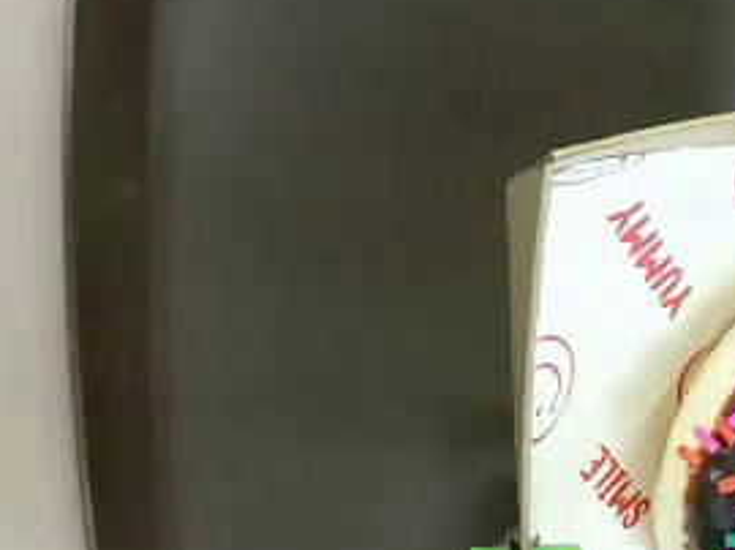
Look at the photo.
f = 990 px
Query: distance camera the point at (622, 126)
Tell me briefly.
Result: Depth: 11.2 inches.
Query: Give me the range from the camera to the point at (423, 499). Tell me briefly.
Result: About 12.9 inches from the camera.
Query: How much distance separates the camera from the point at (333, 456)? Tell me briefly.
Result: Approximately 12.8 inches.
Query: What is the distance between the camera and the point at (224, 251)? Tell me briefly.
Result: About 12.1 inches from the camera.
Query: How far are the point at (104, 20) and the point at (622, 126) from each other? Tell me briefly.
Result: Looks like 6.1 inches.
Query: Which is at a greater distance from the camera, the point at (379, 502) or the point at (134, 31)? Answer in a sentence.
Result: The point at (379, 502) is more distant.
